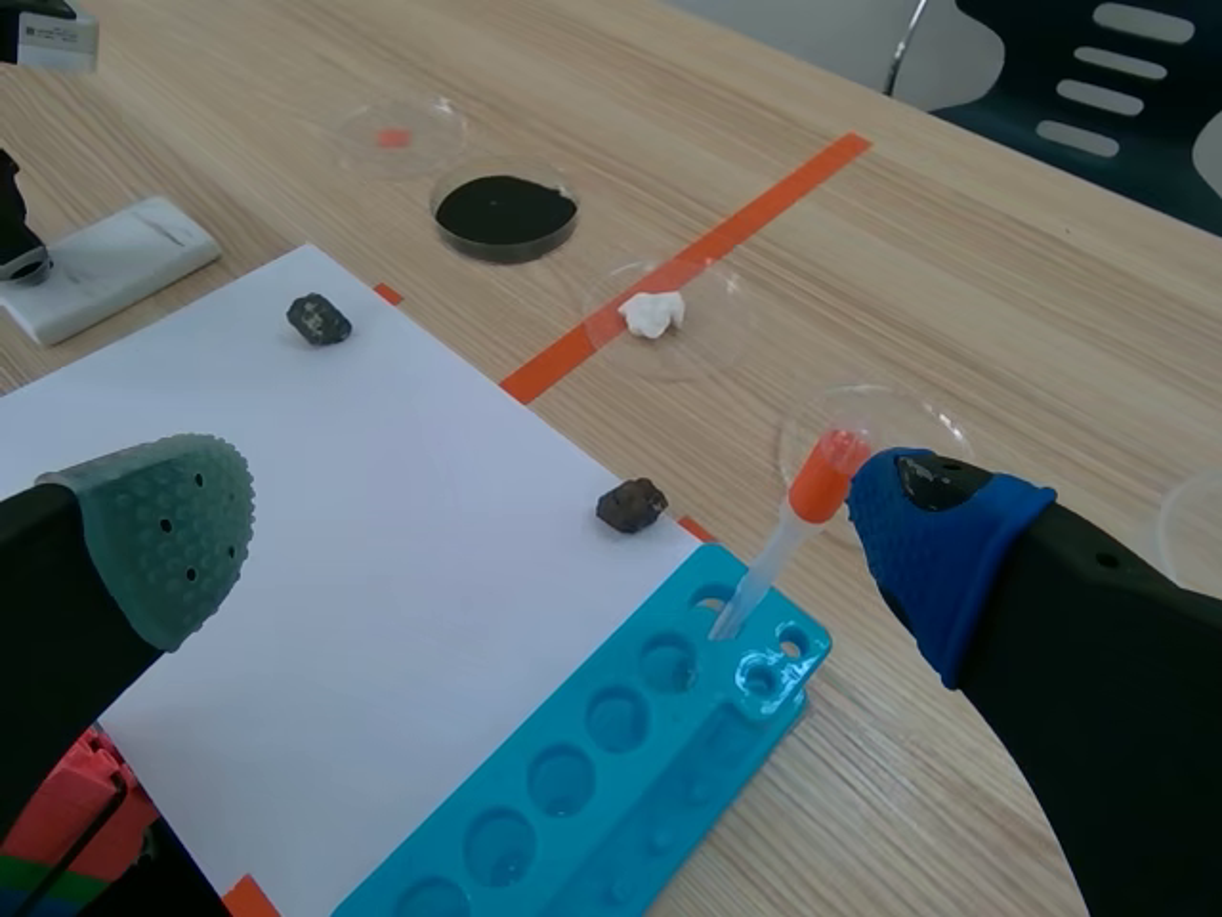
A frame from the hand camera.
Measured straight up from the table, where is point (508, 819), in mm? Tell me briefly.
Its height is 26 millimeters.
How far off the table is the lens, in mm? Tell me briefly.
The camera is at 281 millimeters.
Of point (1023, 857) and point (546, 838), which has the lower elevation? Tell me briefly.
It's point (1023, 857).
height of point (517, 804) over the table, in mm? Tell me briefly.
It's 29 millimeters up.
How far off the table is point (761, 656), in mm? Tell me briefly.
It's 35 millimeters up.
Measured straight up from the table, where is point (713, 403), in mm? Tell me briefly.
Its height is 0 millimeters.
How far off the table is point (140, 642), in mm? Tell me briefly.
It's 192 millimeters up.
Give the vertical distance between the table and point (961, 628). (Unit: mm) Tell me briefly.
Its height is 197 millimeters.
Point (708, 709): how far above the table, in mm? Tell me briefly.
It's 26 millimeters up.
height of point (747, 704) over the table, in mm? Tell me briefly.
It's 29 millimeters up.
